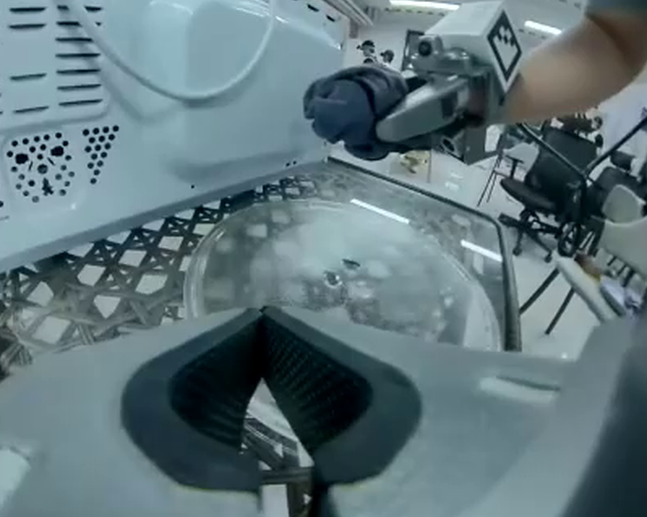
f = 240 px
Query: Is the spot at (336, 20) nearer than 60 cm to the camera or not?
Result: yes
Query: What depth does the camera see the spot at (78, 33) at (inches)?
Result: roughly 2.1 in
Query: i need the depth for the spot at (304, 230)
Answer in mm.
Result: roughly 265 mm
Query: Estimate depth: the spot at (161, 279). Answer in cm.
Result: roughly 18.0 cm
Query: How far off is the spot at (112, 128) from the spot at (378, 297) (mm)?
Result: roughly 251 mm
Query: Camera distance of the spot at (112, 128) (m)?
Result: roughly 0.110 m
